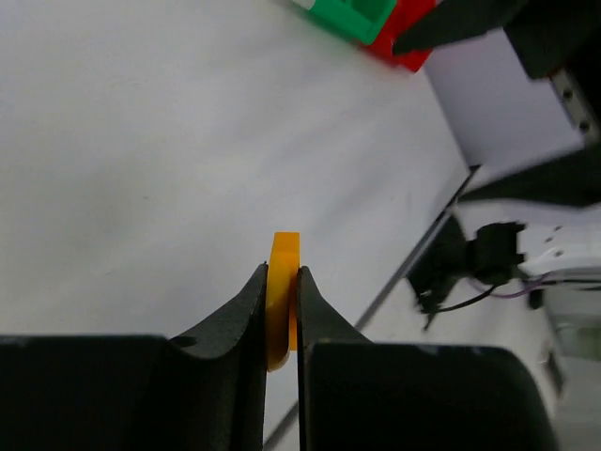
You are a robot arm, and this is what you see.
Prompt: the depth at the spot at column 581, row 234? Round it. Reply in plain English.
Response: From the viewpoint of this photo, the spot at column 581, row 234 is 45 cm away.

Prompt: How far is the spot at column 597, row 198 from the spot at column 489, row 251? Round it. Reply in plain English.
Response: As the crow flies, the spot at column 597, row 198 to the spot at column 489, row 251 is 41 cm.

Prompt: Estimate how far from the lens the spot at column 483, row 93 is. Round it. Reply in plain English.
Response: Measured from the camera, the spot at column 483, row 93 is 71 cm away.

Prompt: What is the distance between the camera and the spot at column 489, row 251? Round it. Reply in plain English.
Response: The spot at column 489, row 251 lies at roughly 53 cm from the camera.

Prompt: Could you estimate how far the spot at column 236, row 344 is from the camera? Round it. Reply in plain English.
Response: The distance from the camera to the spot at column 236, row 344 is 7 cm.

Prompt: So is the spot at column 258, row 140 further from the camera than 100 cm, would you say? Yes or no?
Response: no

